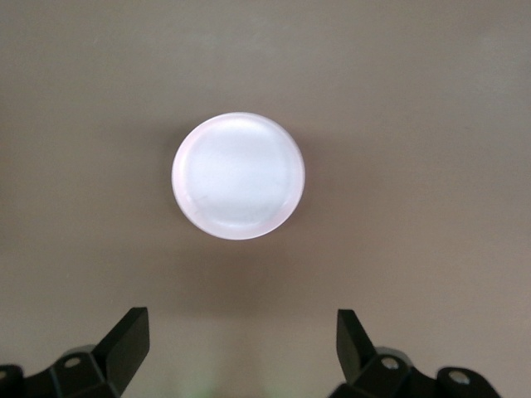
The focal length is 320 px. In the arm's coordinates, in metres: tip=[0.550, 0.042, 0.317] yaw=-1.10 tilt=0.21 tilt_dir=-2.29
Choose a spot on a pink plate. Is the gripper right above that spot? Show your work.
Pink plate: pixel (238, 176)
Where the gripper would land: (240, 173)
Offset right in the picture ≈ -0.003 m
Offset up in the picture ≈ -0.003 m
Picture right, in the arm's axes = (cos(yaw), sin(yaw)) = (cos(-1.10), sin(-1.10)) = (0.454, -0.891)
Picture up, in the arm's axes = (-sin(yaw), cos(yaw)) = (0.891, 0.454)
Move = offset right · picture right + offset up · picture up = -0.003 · (0.454, -0.891) + (-0.003) · (0.891, 0.454) = (-0.004, 0.001) m
New position = tip + move = (0.550, 0.042) + (-0.004, 0.001) = (0.546, 0.043) m
Length of the move = √((-0.004)² + 0.001²) = 0.004 m
Lined up (within 0.02 m)? 0.004 < 0.02, so yes
